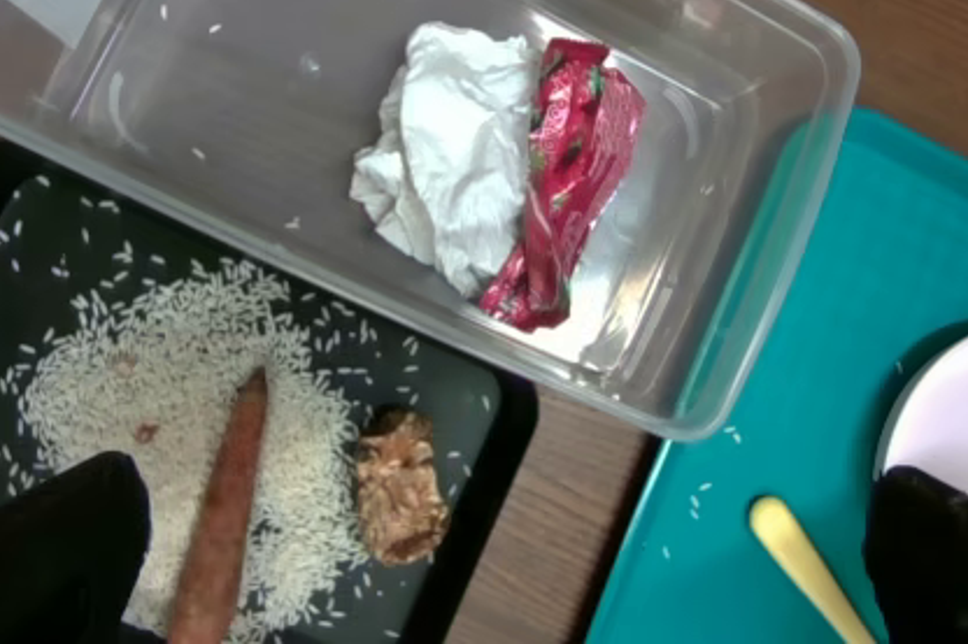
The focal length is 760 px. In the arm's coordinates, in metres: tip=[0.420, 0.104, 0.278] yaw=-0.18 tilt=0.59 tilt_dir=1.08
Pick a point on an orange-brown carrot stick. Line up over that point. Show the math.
Orange-brown carrot stick: at (205, 605)
Where the gripper would land: (390, 352)
Error right in the picture ≈ -0.078 m
Error up in the picture ≈ -0.109 m
Picture right, in the arm's axes = (cos(yaw), sin(yaw)) = (cos(-0.18), sin(-0.18)) = (0.984, -0.179)
Picture up, in the arm's axes = (-sin(yaw), cos(yaw)) = (0.179, 0.984)
Move = error right × picture right + error up × picture up = -0.078 × (0.984, -0.179) + (-0.109) × (0.179, 0.984) = (-0.096, -0.093) m
New position = tip + move = (0.420, 0.104) + (-0.096, -0.093) = (0.324, 0.011) m
Length of the move = √((-0.096)² + (-0.093)²) = 0.134 m
Already lined up (within 0.02 m)? 0.134 ≥ 0.02, so no
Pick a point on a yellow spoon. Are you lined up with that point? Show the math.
Yellow spoon: at (773, 524)
Where the gripper would land: (390, 352)
Error right in the picture ≈ 0.198 m
Error up in the picture ≈ -0.089 m
Picture right, in the arm's axes = (cos(yaw), sin(yaw)) = (cos(-0.18), sin(-0.18)) = (0.984, -0.179)
Picture up, in the arm's axes = (-sin(yaw), cos(yaw)) = (0.179, 0.984)
Move = error right × picture right + error up × picture up = 0.198 × (0.984, -0.179) + (-0.089) × (0.179, 0.984) = (0.179, -0.123) m
New position = tip + move = (0.420, 0.104) + (0.179, -0.123) = (0.599, -0.019) m
Length of the move = √(0.179² + (-0.123)²) = 0.217 m
Lined up (within 0.02 m)? 0.217 ≥ 0.02, so no
